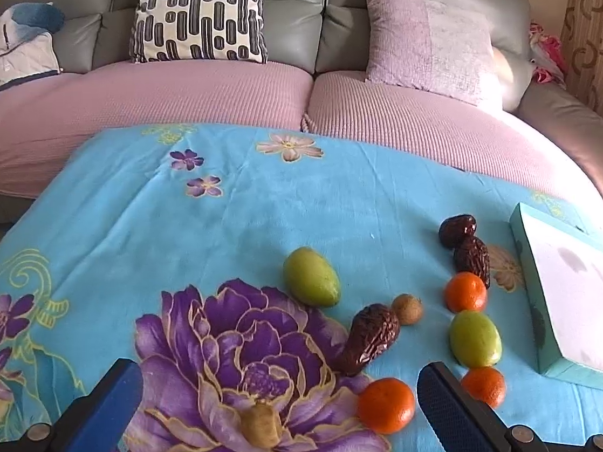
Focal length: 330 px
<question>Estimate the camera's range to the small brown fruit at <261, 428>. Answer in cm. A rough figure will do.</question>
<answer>17 centimeters</answer>
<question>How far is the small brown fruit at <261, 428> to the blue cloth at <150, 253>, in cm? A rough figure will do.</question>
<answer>17 centimeters</answer>
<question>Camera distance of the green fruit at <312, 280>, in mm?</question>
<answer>237 millimeters</answer>
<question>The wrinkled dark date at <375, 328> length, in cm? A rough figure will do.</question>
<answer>5 centimeters</answer>
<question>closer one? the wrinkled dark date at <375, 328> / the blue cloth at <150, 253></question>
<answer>The wrinkled dark date</answer>
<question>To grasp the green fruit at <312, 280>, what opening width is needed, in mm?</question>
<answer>49 millimeters</answer>
